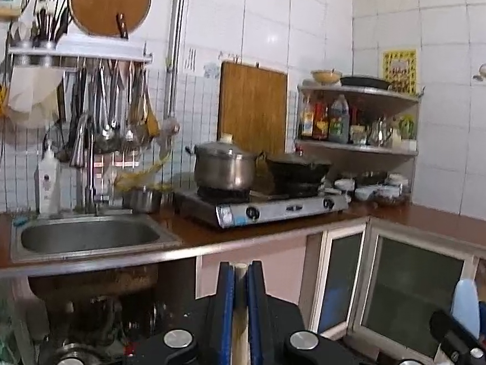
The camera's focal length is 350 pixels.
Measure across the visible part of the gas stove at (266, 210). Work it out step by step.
Actual size ~ 68.9 cm
Edge pixels: (175, 209), (335, 211)
Apparent size = sqrt((335 - 175)**2 + (211 - 209)**2) = 160 px
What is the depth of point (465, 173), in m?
1.652
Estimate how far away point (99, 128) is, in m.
1.238
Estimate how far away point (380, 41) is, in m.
2.027
